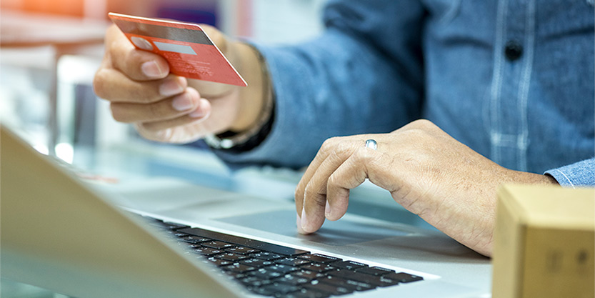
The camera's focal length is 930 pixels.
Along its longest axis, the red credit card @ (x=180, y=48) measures 3.7 in.
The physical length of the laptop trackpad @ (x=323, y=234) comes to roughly 4.6 in.
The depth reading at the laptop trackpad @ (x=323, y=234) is 21.2 in.
